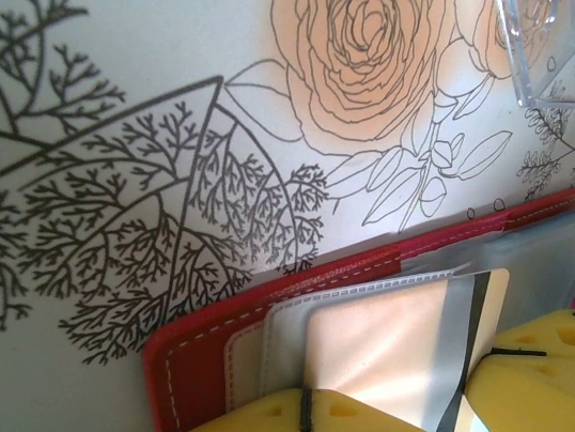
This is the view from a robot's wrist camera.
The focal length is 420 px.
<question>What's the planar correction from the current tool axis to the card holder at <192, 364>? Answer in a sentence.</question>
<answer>It needs 1.9 cm to the left and 2.5 cm up.</answer>
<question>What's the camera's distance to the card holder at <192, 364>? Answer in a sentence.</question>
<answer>The depth is 7.1 cm.</answer>
